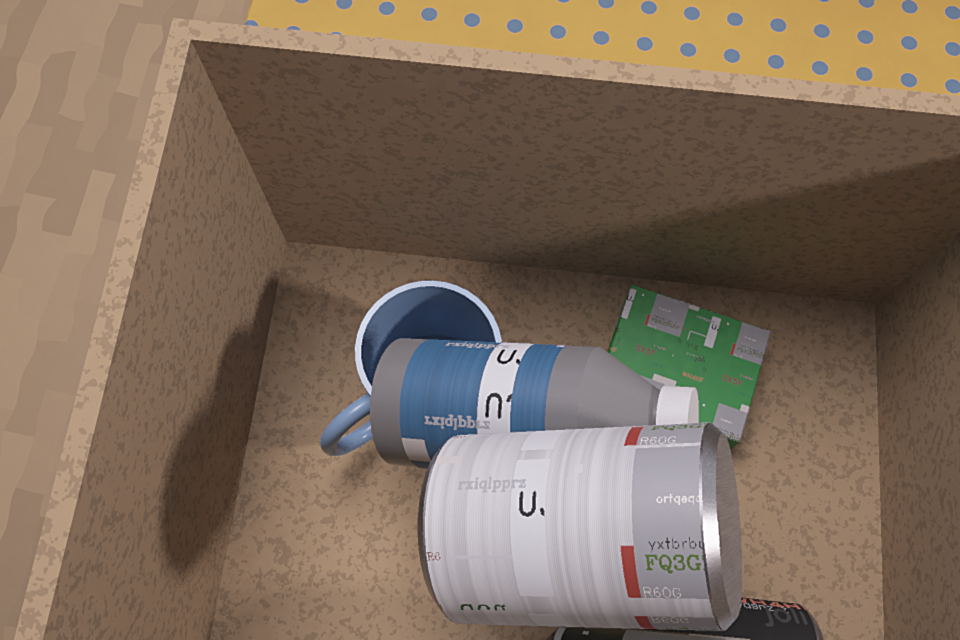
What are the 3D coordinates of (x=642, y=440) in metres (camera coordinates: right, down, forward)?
(0.058, 0.043, 0.336)

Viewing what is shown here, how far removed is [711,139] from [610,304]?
0.592 ft

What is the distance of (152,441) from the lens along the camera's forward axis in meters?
0.41

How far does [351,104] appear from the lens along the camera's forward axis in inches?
17.21

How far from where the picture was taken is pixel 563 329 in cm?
58.9

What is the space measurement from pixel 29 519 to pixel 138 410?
0.99m

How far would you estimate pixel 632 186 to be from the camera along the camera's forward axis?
483 millimetres

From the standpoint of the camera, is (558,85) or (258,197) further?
(258,197)

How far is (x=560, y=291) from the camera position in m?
0.60

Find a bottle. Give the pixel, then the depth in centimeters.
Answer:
(507,394), 40.0 centimeters

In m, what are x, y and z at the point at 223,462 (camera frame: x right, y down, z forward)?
(-0.142, 0.079, 0.518)

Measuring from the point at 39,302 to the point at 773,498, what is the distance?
1.12 m

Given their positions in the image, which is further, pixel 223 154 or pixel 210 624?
pixel 210 624

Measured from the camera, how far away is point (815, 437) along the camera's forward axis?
568 millimetres

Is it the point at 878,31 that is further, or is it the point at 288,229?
the point at 878,31

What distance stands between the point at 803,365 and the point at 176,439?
1.228 feet

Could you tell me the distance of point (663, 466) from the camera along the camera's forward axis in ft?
1.06

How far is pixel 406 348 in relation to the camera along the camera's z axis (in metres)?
0.43
